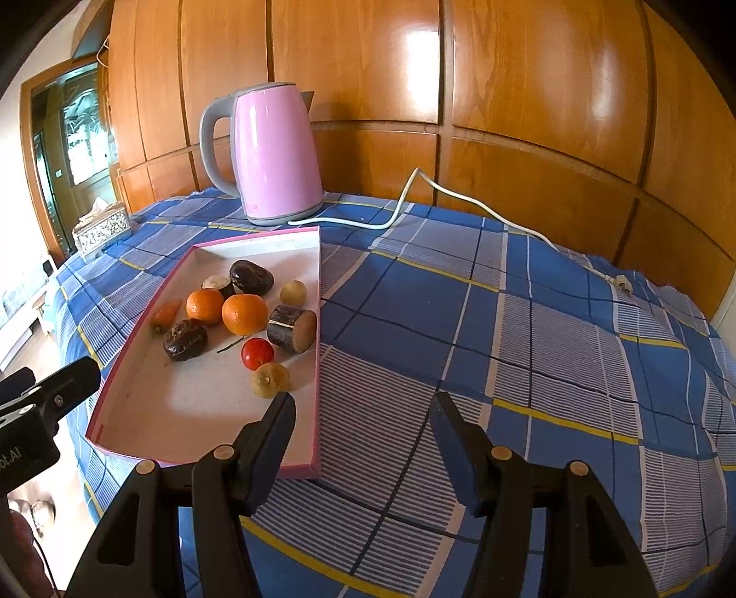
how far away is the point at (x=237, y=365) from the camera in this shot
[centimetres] The point at (x=237, y=365) sits about 21.4 cm away.
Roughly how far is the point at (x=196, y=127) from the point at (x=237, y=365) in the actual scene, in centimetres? About 81.6 cm, straight-line.
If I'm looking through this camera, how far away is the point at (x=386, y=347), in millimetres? It's 237 mm away.
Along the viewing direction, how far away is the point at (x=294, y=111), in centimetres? Estimated at 33.8 cm.
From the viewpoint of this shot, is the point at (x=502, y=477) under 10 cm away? yes
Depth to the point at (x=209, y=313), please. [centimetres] Roughly 23.1 cm.
